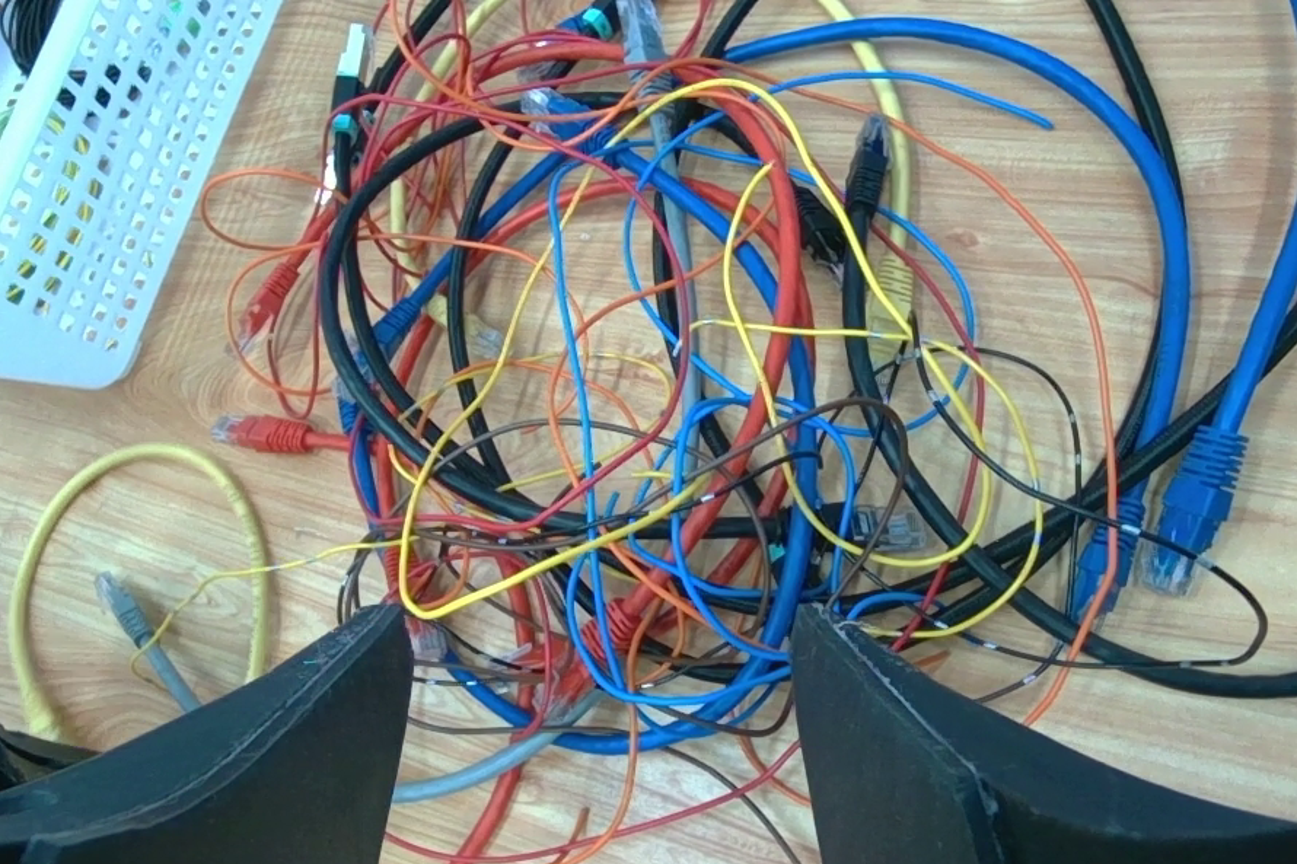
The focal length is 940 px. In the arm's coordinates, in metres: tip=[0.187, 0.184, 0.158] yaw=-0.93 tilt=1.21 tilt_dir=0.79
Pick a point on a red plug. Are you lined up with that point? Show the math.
Red plug: pixel (252, 432)
Where the gripper would land if lowered straight down: (785, 713)
Error right in the image ≈ -0.203 m
Error up in the image ≈ 0.116 m
Image right, in the arm's axes = (cos(yaw), sin(yaw)) = (cos(-0.93), sin(-0.93)) = (0.598, -0.802)
Image up, in the arm's axes = (-sin(yaw), cos(yaw)) = (0.802, 0.598)
Move = error right × image right + error up × image up = -0.203 × (0.598, -0.802) + 0.116 × (0.802, 0.598) = (-0.028, 0.232) m
Goal = tip + move = (0.187, 0.184) + (-0.028, 0.232) = (0.159, 0.416) m
Length of the move = √((-0.028)² + 0.232²) = 0.234 m
Lined up (within 0.02 m)? 0.234 ≥ 0.02, so no
